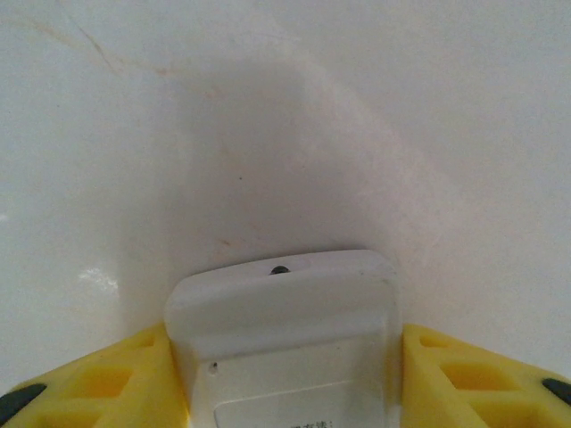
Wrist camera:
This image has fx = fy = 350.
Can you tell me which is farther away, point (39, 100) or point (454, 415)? point (39, 100)
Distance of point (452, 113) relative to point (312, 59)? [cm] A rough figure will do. around 4 centimeters
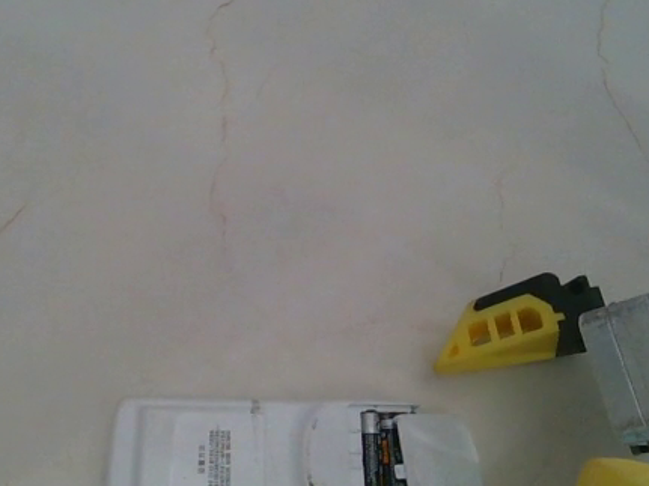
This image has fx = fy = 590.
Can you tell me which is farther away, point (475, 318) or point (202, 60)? point (202, 60)
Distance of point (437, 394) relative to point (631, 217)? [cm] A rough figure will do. around 17 centimeters
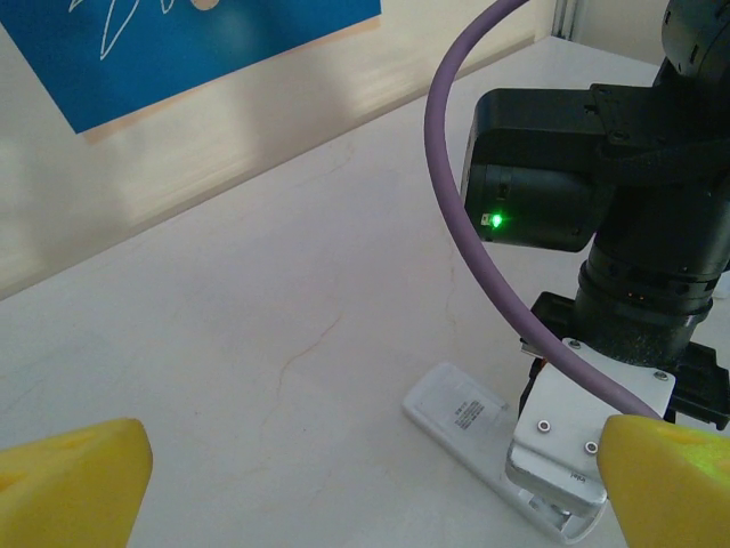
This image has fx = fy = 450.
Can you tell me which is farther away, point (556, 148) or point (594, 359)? point (594, 359)
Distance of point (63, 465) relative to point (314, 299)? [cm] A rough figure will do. around 38 centimeters
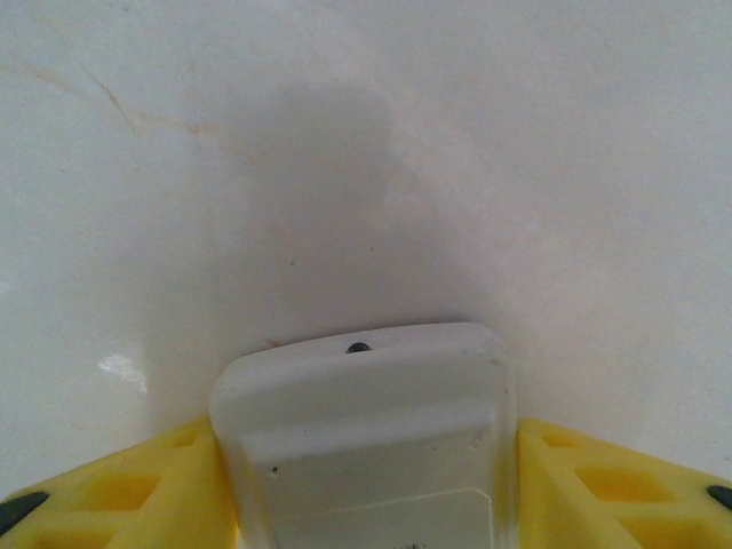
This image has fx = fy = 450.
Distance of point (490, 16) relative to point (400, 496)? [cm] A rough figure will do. around 9 centimeters
